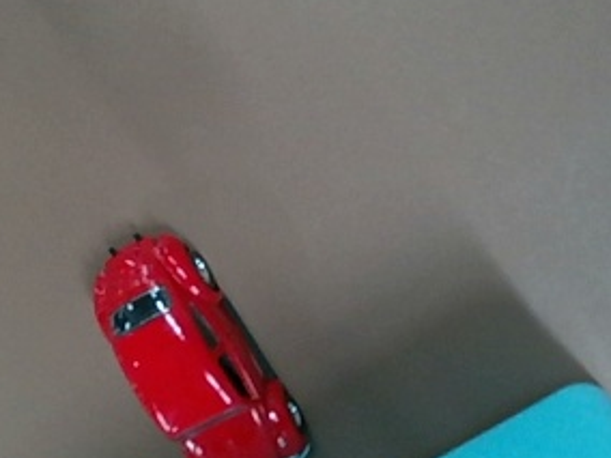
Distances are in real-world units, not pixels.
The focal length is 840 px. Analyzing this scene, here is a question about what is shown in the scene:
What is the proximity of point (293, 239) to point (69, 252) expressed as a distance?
8.5 cm

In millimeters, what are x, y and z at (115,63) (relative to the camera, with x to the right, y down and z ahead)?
(-68, -59, 292)

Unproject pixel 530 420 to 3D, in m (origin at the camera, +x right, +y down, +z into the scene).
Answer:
(0.080, 0.069, 0.308)

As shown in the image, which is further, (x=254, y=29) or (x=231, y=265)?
(x=231, y=265)

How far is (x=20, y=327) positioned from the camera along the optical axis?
1.047ft

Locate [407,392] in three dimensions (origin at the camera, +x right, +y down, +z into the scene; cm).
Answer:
(3.8, 6.2, 31.7)

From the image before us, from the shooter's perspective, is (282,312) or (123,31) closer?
(123,31)

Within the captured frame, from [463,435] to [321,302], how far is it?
75mm

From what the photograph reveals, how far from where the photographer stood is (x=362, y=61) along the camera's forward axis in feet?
0.946

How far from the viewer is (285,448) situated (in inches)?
12.40

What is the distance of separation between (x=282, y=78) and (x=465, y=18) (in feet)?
0.207

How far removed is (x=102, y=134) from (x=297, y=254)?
8.4 cm

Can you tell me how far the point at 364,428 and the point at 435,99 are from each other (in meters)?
0.126

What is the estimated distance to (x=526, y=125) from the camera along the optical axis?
291mm

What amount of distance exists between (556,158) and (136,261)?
0.492 ft

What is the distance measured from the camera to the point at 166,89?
293mm

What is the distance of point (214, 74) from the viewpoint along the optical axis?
291 millimetres

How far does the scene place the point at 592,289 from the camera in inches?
11.96

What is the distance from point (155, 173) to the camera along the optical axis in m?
0.301

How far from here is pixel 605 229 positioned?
298 mm
